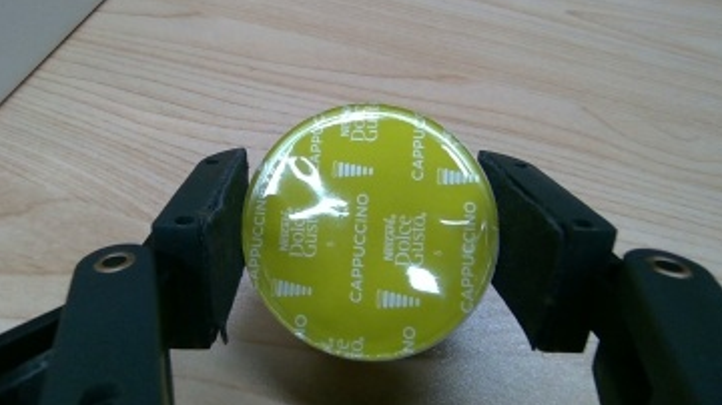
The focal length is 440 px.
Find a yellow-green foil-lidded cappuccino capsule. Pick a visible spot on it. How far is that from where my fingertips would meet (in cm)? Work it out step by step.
Where the fingertips would meet: pixel (358, 193), depth ≈ 11.2 cm
Yellow-green foil-lidded cappuccino capsule: pixel (370, 233), depth ≈ 8.1 cm
Ahead = object depth - fingertip depth = 8.1 - 11.2 = -3.1 cm
Right of the fingertips ≈ 0.0 cm
Down from the fingertips ≈ 0.6 cm
Straight-line distance = √(ahead² + right² + down²) = √((-3.1)² + 0.0² + 0.6²) = 3.2 cm
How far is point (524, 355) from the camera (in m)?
0.111
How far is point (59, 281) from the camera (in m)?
0.117
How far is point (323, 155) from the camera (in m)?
0.083
